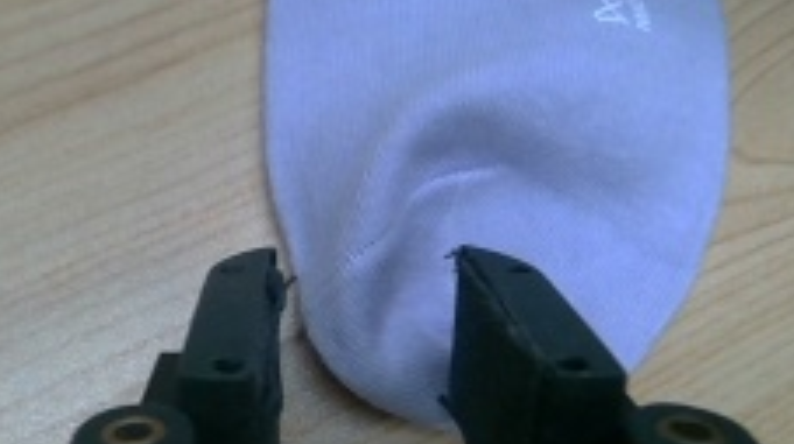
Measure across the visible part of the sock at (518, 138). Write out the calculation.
True span ≈ 7.4 cm
Edges: (267, 138), (725, 138)
Apparent span = 725 - 267 = 458 px
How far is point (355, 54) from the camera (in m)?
0.12
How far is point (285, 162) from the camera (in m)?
0.12
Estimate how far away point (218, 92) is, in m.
0.13
